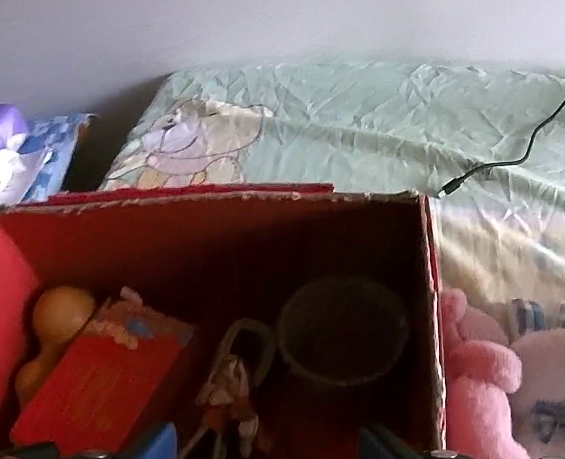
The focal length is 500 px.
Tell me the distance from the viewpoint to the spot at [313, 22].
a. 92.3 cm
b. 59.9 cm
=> b
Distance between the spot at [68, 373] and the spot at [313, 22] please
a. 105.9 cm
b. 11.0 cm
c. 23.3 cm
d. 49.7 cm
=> d
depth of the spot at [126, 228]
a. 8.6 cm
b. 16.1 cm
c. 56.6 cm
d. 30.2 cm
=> d
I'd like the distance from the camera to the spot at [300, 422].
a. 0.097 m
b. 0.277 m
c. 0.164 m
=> b
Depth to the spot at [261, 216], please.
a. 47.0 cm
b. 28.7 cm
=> b
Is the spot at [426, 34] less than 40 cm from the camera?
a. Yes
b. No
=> b
